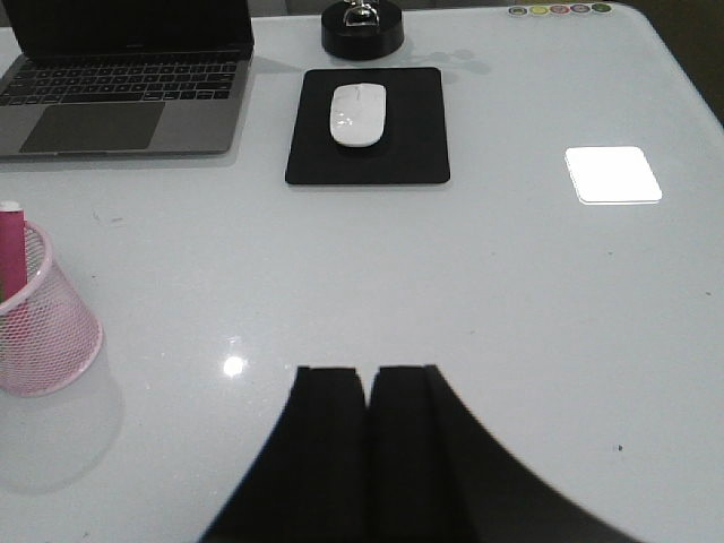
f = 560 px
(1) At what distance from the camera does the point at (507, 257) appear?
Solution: 47.7 centimetres
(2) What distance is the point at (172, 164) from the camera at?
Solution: 57.8 centimetres
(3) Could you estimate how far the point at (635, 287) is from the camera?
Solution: 45.1 centimetres
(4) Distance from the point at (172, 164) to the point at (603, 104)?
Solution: 46.7 centimetres
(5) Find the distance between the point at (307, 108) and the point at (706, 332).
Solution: 44.3 centimetres
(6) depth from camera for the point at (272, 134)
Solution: 60.6 centimetres
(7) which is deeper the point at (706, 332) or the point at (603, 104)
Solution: The point at (603, 104)
